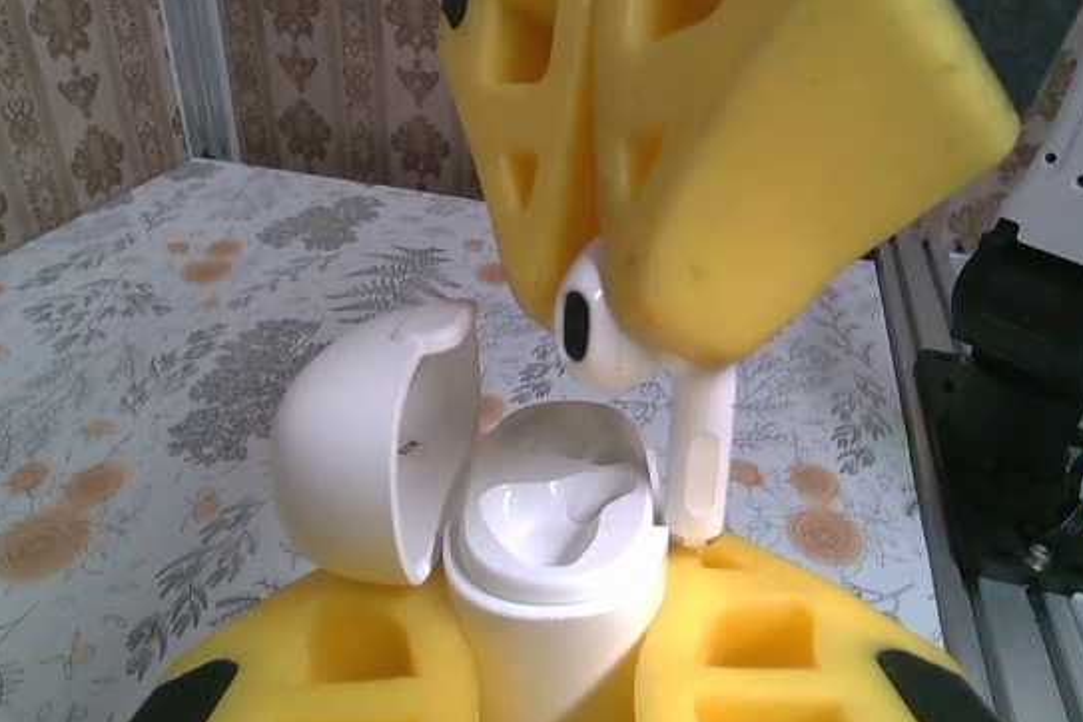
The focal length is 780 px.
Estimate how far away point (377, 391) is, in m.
0.07
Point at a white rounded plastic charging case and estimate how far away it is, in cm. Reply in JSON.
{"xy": [381, 459], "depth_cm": 6.2}
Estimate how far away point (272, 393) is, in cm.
49.7
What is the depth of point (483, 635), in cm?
6.4
